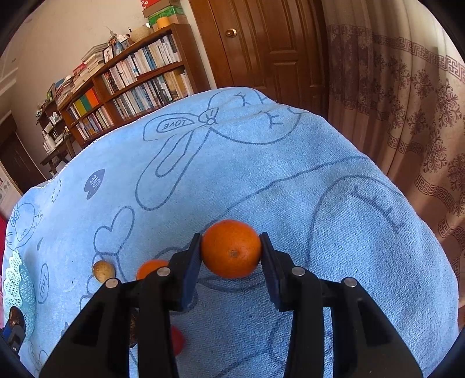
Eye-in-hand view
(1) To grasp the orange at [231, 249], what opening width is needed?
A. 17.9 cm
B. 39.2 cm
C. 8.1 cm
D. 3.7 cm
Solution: D. 3.7 cm
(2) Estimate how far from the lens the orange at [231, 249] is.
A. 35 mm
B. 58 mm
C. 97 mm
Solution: C. 97 mm
